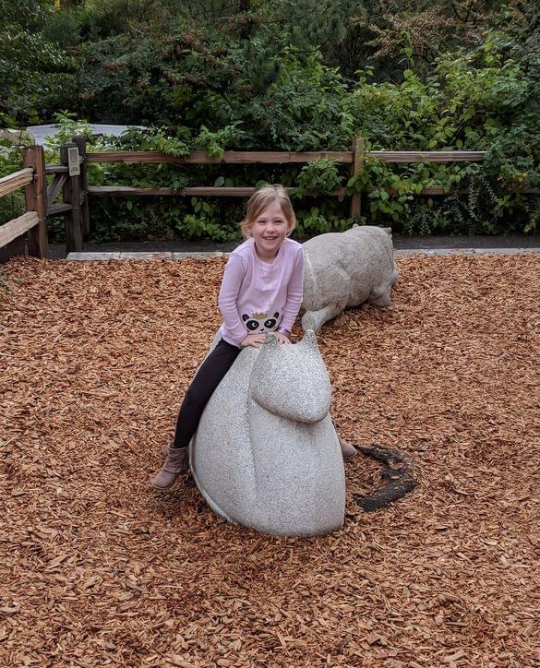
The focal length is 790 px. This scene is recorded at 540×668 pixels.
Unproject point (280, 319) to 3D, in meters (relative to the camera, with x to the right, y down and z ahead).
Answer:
(0.05, -0.07, 3.87)

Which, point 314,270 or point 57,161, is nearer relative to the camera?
point 314,270

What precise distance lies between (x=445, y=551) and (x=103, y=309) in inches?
158

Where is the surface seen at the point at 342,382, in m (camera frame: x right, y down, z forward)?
(0.51, 0.34, 5.54)

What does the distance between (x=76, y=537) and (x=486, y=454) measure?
7.63 feet

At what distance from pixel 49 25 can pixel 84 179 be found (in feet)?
36.9

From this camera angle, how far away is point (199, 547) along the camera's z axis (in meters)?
3.52

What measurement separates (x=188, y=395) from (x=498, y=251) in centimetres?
615

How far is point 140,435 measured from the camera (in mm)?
4563

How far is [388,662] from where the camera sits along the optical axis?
9.37 feet

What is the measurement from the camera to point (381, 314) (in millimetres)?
6980

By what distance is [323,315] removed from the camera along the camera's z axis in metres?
6.44

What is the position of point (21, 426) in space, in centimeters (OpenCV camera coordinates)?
(-143, 53, 454)

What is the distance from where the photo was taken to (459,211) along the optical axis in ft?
34.7

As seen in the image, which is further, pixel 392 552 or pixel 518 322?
pixel 518 322

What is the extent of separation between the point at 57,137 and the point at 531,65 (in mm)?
6556

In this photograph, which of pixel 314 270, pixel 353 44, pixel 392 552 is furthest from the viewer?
pixel 353 44

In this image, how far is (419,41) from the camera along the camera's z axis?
48.6ft

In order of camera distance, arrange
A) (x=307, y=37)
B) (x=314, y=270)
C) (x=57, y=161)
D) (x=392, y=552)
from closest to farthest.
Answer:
1. (x=392, y=552)
2. (x=314, y=270)
3. (x=57, y=161)
4. (x=307, y=37)

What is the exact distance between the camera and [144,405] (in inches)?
195

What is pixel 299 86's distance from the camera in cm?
1093

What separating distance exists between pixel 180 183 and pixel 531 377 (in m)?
5.76
